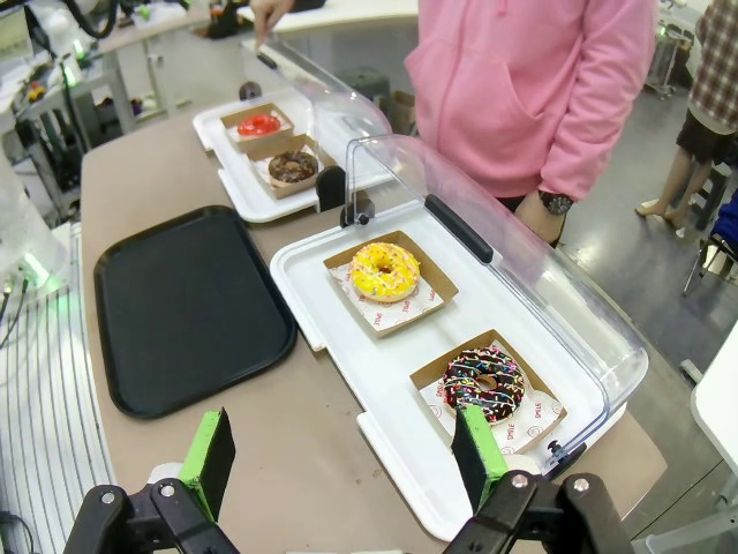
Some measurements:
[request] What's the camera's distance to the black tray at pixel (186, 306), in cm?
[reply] 55.8 cm.
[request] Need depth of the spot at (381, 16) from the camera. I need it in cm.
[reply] 137.5 cm.
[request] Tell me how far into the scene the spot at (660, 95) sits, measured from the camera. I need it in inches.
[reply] 127.7 in.
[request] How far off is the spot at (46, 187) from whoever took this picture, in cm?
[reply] 157.5 cm.
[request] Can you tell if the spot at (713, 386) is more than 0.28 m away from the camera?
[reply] Yes.
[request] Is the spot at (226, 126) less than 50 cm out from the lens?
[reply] No.
